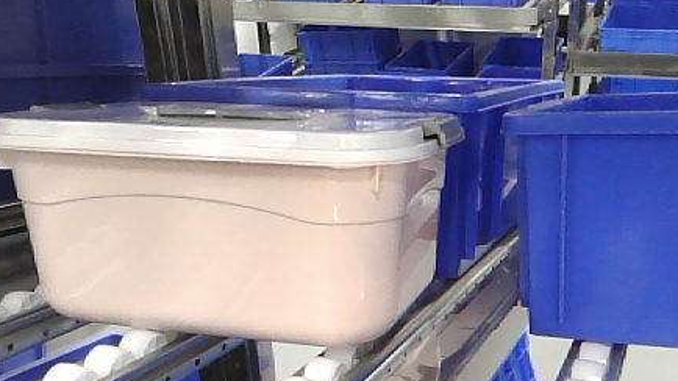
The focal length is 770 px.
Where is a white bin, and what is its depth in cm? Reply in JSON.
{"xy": [233, 220], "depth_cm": 50.1}
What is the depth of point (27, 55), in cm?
83.4
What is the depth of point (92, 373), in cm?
53.0
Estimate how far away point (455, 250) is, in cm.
66.8
